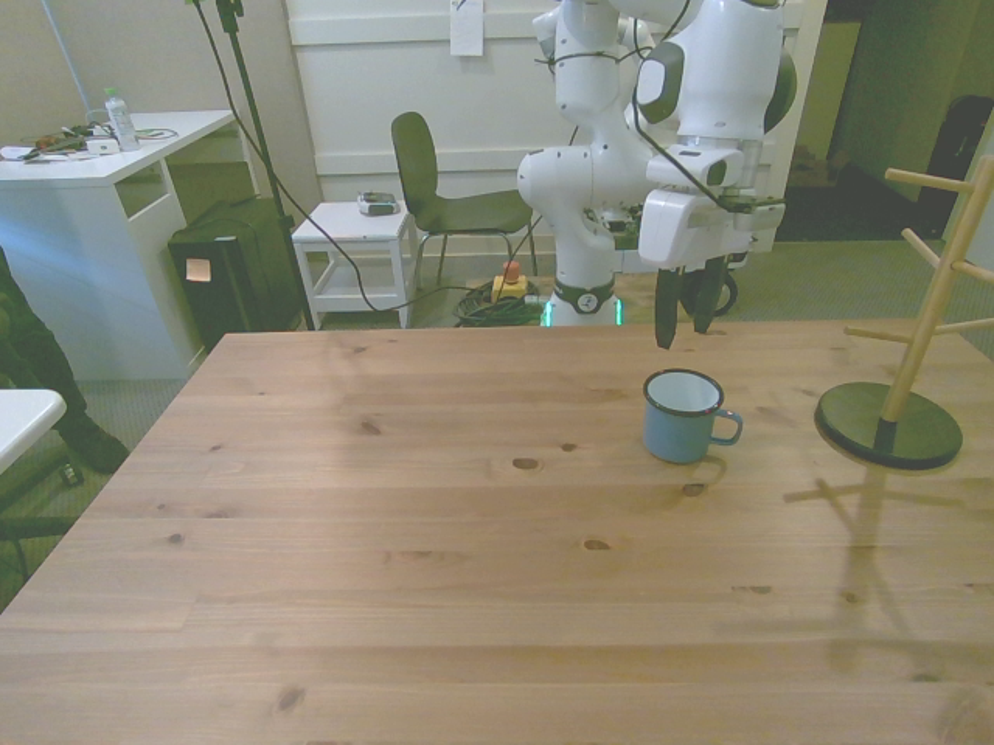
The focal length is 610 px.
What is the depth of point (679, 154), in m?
0.614
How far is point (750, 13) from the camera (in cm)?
55.8
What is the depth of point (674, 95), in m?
0.633
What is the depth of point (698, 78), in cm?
59.5
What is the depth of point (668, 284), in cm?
65.1
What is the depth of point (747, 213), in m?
0.703
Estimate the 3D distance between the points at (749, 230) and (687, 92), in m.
0.187
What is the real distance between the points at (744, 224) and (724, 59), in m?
0.193
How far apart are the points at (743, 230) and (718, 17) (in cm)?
22.9
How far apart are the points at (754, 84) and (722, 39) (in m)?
0.051
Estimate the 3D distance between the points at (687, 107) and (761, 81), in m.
0.072
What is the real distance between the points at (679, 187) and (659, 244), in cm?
5.7
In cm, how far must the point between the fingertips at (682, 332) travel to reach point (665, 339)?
4.8
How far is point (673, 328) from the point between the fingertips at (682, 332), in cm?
5.1
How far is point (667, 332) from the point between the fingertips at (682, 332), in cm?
5.1
